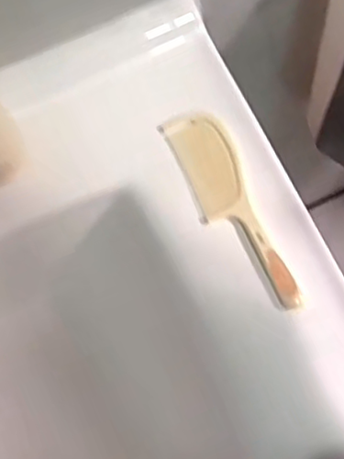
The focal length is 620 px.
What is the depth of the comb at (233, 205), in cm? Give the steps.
Edges: (197, 113), (287, 310)
Real size ≈ 19.1 cm
Size in the image = √((287 − 197)² + (310 − 113)²) = 217 px
Depth = focal length × real size ÷ size in the image = 620 × 19.1 ÷ 217 = 54.6 cm
